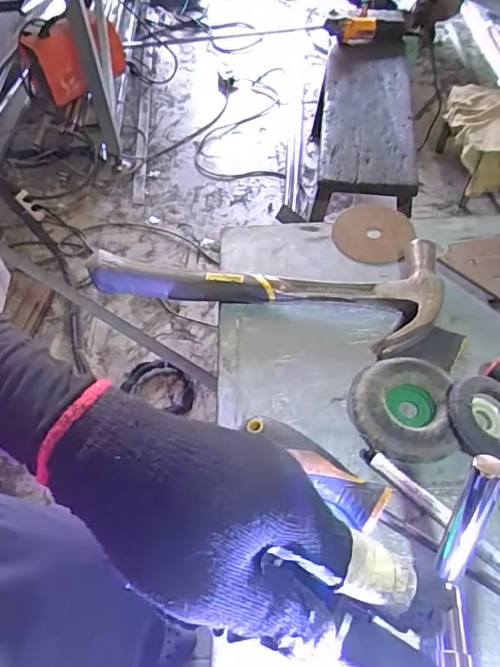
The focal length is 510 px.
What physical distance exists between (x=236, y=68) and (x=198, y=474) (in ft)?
8.692

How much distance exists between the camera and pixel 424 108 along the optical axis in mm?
2276

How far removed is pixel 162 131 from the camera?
7.609ft

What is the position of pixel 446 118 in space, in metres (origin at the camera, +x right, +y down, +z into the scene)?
(0.710, -0.777, 1.854)

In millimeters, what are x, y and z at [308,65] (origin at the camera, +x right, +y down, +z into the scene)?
(278, -1272, 2436)

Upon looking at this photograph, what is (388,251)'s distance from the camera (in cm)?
51.3

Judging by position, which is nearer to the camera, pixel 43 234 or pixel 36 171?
pixel 43 234

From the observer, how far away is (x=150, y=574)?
0.706ft

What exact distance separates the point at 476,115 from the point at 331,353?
1723 mm

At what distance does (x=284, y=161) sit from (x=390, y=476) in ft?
6.394

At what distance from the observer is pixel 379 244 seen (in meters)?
0.521

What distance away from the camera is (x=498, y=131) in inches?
66.33

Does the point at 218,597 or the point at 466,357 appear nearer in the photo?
the point at 218,597

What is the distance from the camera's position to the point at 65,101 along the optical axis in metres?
2.046

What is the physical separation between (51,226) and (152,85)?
1.010 metres

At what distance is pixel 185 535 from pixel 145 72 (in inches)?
109.00

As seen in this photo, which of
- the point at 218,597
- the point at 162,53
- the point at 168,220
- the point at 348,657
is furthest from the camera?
the point at 162,53

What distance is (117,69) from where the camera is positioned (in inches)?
82.68

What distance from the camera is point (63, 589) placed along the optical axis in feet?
1.464

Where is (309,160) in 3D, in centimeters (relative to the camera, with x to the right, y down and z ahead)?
(24.9, -72.8, 216.0)

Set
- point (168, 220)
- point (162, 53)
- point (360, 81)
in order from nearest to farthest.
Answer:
point (360, 81) → point (168, 220) → point (162, 53)

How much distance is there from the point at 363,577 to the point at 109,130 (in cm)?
209.1

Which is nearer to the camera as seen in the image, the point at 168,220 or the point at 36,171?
the point at 168,220
